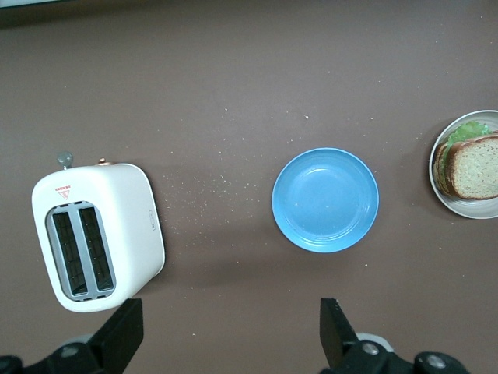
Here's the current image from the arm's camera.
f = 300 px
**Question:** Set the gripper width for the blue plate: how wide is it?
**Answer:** Around 19.7 centimetres across.

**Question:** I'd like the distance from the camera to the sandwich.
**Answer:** The camera is 50.4 centimetres from the sandwich.

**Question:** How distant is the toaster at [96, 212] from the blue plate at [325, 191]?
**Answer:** Looks like 39.6 centimetres.

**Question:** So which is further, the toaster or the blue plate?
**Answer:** The blue plate is more distant.

